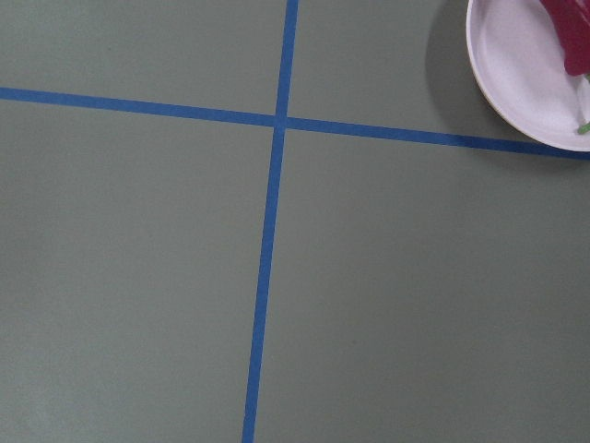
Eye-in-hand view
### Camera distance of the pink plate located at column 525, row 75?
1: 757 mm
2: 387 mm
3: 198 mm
2

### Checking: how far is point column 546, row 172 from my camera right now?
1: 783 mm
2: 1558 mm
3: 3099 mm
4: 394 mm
4

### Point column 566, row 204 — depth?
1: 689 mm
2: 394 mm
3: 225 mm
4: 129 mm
2

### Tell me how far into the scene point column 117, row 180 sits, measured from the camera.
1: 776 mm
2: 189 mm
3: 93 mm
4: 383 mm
4

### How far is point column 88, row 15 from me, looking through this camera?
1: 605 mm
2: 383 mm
2

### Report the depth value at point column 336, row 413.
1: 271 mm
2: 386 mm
2

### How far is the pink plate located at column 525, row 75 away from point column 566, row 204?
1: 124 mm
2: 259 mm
1

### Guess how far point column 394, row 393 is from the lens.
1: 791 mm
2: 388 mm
2

